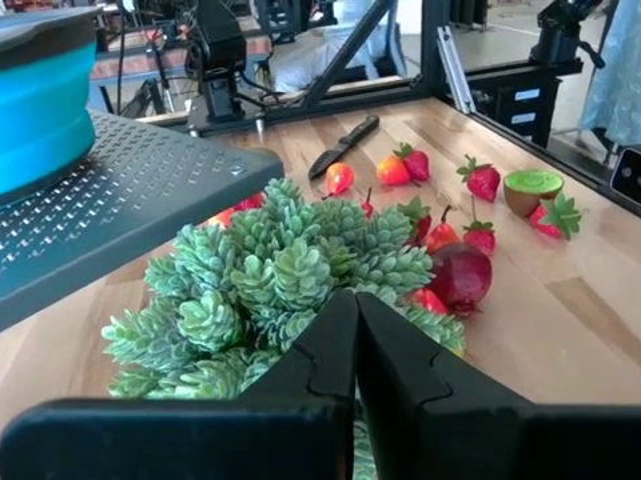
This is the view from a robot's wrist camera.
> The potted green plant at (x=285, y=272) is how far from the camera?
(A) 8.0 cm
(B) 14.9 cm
B
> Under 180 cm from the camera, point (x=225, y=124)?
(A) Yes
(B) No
A
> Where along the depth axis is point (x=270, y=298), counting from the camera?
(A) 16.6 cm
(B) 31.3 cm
A
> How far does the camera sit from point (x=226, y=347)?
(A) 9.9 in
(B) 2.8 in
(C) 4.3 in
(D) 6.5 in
D
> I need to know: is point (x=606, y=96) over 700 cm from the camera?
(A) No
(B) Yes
A
